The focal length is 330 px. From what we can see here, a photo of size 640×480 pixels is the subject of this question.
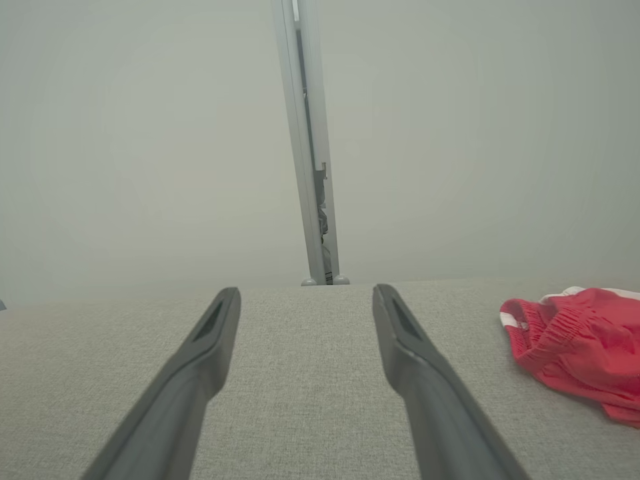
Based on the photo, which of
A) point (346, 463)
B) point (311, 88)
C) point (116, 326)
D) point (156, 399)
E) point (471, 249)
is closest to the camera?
point (156, 399)

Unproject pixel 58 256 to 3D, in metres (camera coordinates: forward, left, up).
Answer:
(0.807, 0.680, -0.041)

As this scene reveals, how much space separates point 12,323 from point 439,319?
60.5 cm

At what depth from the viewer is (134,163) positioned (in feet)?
2.313

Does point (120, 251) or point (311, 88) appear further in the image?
point (120, 251)

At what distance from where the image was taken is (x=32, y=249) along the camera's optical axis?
31.77 inches

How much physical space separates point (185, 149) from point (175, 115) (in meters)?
0.066

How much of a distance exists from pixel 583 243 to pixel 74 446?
849 millimetres

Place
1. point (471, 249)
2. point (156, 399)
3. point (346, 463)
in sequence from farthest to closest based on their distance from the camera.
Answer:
point (471, 249) → point (346, 463) → point (156, 399)

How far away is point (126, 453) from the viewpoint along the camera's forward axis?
0.168 feet

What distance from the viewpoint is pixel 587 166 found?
62.4 cm

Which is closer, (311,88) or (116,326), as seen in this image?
(116,326)

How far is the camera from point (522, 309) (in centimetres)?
31.3

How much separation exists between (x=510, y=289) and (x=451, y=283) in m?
0.068

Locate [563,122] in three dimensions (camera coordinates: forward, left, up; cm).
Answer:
(60.6, -42.3, 20.5)

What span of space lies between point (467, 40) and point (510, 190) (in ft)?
0.903

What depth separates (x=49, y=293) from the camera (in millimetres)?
852

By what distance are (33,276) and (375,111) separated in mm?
965

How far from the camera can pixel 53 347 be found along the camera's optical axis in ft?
1.195

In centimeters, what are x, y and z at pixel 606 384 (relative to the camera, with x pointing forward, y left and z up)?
(21.6, -19.0, -9.6)

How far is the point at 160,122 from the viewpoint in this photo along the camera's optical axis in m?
0.670

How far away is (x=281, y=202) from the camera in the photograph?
706 millimetres

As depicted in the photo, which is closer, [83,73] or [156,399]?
[156,399]
